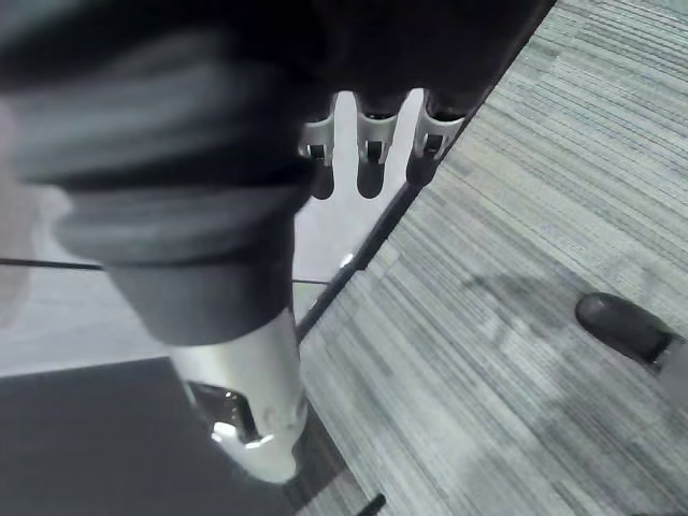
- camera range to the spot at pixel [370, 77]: 6 cm
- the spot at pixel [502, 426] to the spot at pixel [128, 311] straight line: 67 cm
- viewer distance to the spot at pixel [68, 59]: 3 cm
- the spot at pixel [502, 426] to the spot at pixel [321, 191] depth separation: 44 cm
